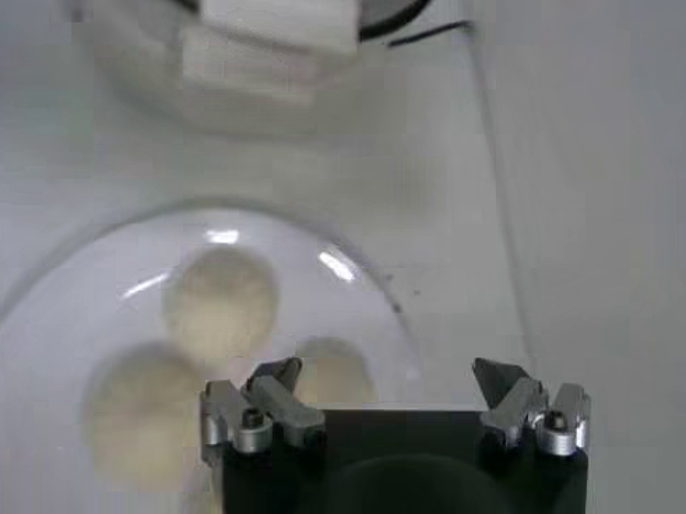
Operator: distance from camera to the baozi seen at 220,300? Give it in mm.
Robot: 358 mm
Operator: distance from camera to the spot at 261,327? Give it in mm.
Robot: 364 mm
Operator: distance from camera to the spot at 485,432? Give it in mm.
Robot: 146 mm
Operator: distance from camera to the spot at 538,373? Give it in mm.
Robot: 432 mm
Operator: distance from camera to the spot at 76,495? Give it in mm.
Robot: 310 mm
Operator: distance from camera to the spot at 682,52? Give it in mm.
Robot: 341 mm
